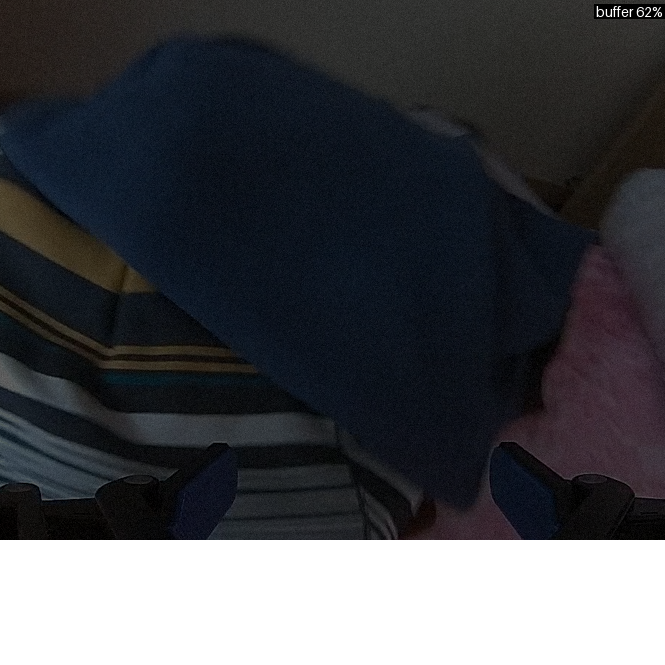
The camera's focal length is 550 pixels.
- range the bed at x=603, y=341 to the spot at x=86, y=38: 47.5 in
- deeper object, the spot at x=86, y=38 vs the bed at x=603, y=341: the spot at x=86, y=38
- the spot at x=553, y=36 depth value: 49.1 in
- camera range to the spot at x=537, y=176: 65.4 in
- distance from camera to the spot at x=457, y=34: 48.5 in
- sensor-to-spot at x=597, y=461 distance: 17.2 in
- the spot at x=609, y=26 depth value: 48.1 in
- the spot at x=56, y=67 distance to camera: 45.1 in
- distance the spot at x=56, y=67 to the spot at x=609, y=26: 55.2 in
